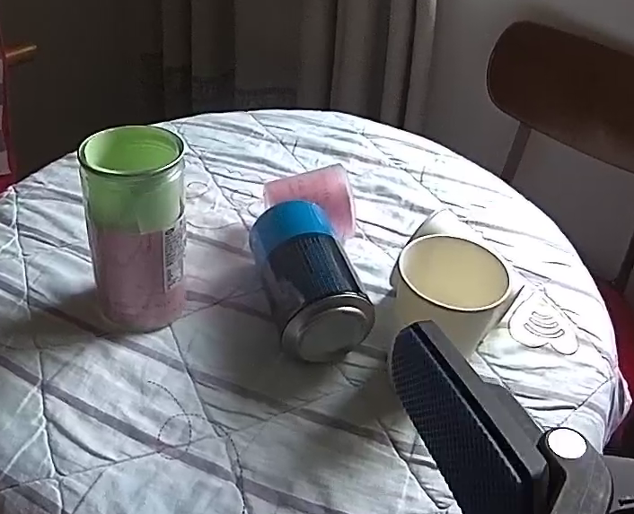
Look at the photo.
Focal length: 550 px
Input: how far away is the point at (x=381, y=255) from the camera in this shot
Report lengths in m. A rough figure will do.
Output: 0.46 meters
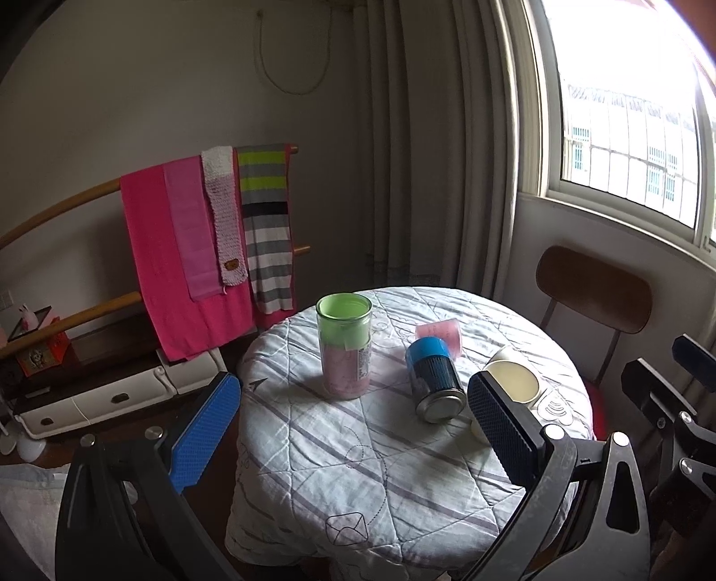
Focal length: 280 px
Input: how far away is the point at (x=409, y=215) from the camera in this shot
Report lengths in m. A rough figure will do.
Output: 1.22 meters
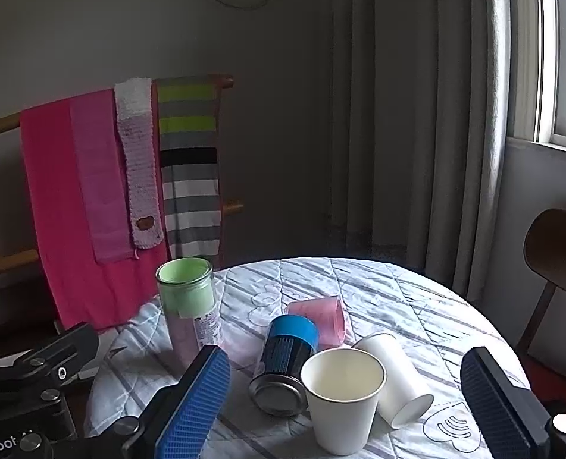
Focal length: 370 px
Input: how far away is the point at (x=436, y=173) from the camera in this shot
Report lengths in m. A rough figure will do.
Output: 0.95 meters
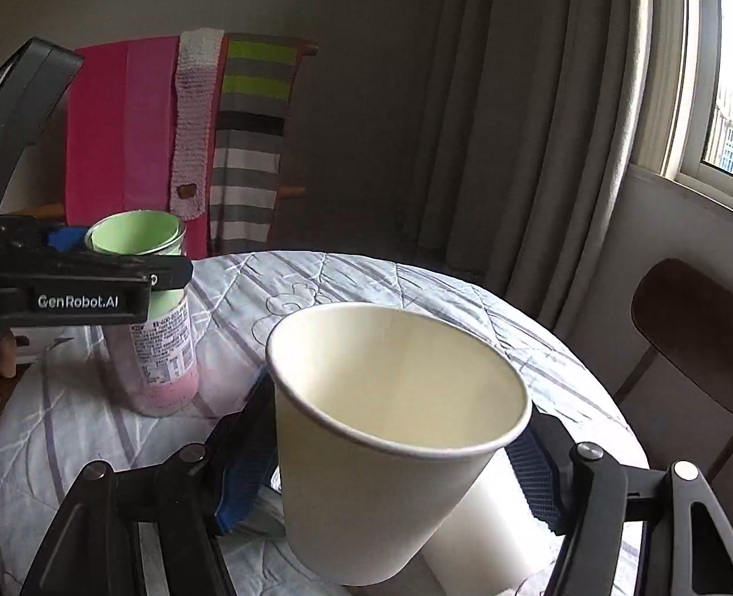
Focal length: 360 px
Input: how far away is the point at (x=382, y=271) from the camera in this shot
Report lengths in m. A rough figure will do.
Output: 0.45 meters
